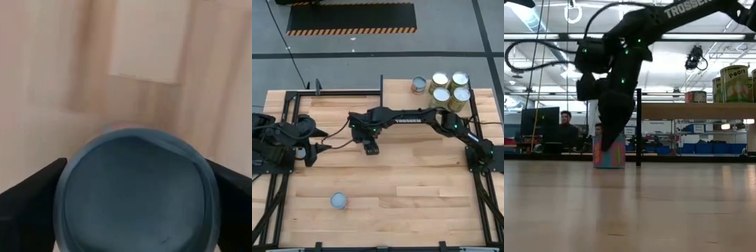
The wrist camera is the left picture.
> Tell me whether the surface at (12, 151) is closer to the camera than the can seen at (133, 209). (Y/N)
N
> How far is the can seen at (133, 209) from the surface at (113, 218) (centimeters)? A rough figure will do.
roughly 1 centimeter
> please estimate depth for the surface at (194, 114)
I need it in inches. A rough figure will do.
roughly 6 inches
